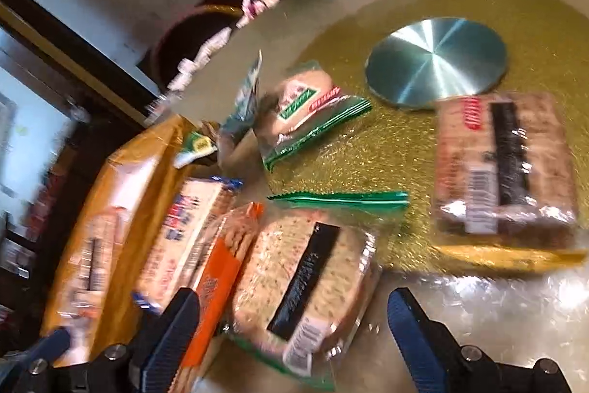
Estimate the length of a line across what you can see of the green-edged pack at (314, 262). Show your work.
True span ≈ 9.2 cm
Endpoints: (273, 366), (342, 193)
Span in pixels = sqrt((342 - 273)^2 + (366 - 193)^2) = 186 px
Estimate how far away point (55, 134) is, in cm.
110.2
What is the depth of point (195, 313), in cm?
10.6
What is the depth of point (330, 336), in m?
0.119
